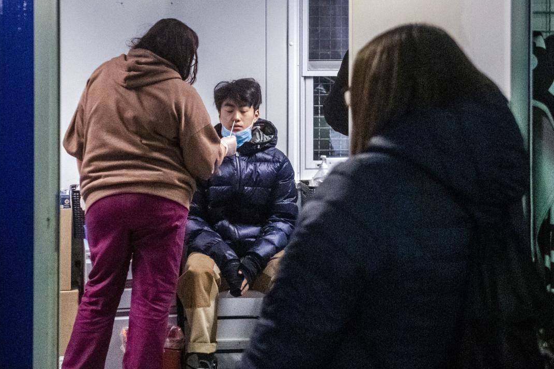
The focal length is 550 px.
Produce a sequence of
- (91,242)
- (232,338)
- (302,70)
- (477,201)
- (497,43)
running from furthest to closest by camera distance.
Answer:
1. (302,70)
2. (232,338)
3. (91,242)
4. (497,43)
5. (477,201)

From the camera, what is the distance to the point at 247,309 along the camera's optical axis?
8.71ft

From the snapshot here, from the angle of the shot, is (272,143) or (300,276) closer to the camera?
(300,276)

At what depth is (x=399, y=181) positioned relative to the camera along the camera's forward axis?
29.0 inches

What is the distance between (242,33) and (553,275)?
2803mm

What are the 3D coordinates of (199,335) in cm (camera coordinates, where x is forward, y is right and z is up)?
(246, -35, -68)

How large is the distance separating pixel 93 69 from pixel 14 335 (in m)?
2.56

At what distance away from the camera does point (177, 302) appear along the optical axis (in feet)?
8.79

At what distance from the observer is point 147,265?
2088mm

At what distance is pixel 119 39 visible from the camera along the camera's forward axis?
3.58 meters

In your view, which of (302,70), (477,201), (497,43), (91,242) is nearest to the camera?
(477,201)

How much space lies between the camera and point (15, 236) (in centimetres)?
133

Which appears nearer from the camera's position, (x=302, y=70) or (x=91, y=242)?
(x=91, y=242)

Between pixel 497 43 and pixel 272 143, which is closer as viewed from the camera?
pixel 497 43

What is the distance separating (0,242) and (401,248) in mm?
1028

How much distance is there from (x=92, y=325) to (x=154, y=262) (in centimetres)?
32

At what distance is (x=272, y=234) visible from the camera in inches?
112

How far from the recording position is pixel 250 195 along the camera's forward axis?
294cm

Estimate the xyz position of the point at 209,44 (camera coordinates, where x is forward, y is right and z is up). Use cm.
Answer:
(364, -45, 92)

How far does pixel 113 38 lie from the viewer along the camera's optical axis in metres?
3.58

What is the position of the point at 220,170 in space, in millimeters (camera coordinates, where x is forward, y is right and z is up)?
(2940, -300, 76)

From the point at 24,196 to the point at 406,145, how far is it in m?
0.99

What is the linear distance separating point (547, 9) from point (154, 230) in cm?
145
